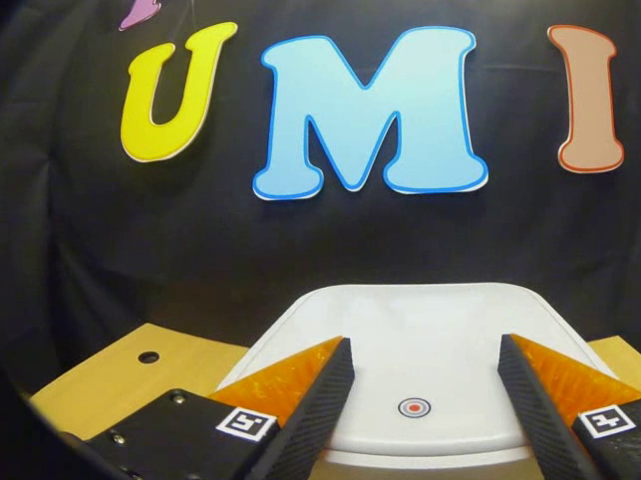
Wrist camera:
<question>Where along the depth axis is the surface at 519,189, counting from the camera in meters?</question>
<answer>0.387 metres</answer>
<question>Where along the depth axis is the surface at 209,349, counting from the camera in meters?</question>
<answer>0.643 metres</answer>
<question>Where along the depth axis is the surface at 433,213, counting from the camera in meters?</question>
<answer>0.425 metres</answer>
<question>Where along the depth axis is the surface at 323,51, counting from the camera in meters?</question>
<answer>0.415 metres</answer>
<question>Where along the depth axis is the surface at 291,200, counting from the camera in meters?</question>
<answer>0.480 metres</answer>
